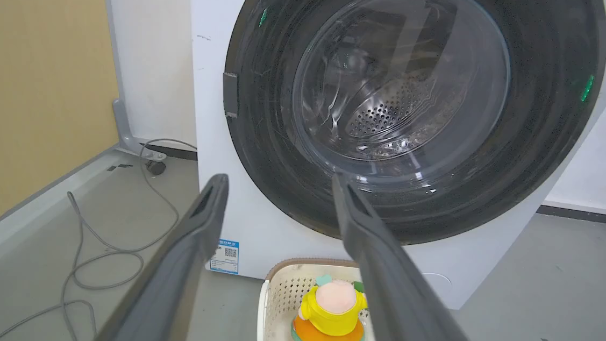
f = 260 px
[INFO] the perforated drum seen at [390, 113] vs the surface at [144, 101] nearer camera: the perforated drum seen at [390, 113]
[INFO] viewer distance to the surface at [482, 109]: 41.3 centimetres
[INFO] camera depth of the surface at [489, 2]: 31.8 centimetres
